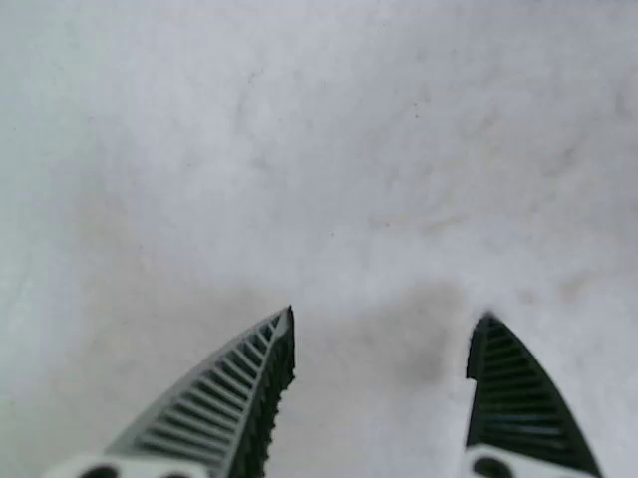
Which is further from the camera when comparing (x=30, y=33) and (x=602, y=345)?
(x=30, y=33)

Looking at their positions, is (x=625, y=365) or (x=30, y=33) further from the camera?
(x=30, y=33)

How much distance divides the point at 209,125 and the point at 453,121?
0.090 metres

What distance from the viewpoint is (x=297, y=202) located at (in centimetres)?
16.2

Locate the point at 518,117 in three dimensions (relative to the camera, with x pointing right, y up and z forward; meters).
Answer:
(0.066, 0.041, 0.151)

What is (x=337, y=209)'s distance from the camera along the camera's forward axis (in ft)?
0.521

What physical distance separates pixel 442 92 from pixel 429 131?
1.5cm

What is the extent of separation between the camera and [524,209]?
0.476ft

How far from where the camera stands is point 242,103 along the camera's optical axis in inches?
6.77

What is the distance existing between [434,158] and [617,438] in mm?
98

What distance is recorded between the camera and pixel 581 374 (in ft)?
0.432

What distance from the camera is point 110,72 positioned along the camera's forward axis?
0.187 metres

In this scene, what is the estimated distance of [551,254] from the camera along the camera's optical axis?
5.55 inches

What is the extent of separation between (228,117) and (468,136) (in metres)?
0.088

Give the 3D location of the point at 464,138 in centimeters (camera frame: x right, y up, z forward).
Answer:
(4.9, 3.5, 15.4)

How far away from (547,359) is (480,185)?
58mm

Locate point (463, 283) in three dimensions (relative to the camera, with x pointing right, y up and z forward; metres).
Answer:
(0.046, -0.014, 0.145)

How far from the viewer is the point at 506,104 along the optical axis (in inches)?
6.01

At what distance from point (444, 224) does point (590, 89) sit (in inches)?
2.56

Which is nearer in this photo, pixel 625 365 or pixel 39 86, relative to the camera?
pixel 625 365

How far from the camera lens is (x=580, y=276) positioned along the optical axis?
13.8 cm
